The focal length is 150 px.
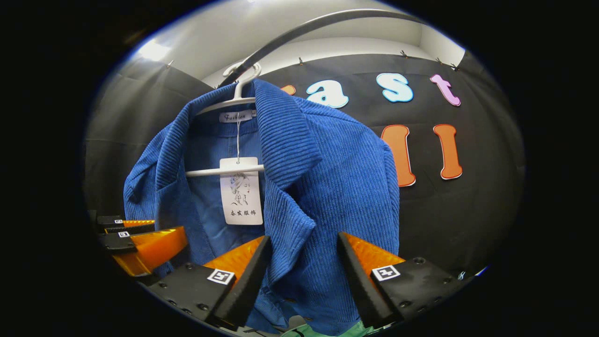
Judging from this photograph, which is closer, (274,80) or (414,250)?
(414,250)

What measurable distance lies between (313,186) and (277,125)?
0.076 metres

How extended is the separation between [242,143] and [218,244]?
6.36 inches

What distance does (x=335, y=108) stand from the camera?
71.8cm

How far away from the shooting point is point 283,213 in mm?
117

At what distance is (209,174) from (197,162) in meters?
0.031

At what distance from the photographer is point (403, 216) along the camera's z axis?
0.564 metres

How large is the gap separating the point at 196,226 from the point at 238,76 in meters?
0.264

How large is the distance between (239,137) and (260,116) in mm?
65

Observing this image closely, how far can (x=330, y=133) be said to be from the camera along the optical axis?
0.514 feet

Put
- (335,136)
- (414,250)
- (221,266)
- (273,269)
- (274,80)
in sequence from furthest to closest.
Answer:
(274,80), (414,250), (335,136), (273,269), (221,266)

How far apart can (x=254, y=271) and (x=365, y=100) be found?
0.853 m

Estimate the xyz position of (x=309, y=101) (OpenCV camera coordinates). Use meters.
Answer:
(0.012, -0.101, 0.171)

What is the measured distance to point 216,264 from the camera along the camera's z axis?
3.05 inches

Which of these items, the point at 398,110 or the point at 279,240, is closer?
the point at 279,240

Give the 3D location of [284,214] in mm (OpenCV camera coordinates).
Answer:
(-13, 38, 116)

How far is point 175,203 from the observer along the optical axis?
12.8cm

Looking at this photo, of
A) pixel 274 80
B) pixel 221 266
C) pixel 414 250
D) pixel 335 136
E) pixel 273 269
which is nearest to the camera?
pixel 221 266

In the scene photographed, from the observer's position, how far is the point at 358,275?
6.9 cm

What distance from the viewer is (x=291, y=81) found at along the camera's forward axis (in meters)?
0.866

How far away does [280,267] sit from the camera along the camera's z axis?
109 millimetres

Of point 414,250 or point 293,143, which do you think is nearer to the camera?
point 293,143

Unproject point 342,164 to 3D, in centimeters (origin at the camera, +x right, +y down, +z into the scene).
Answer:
(4.4, -0.9, 15.5)
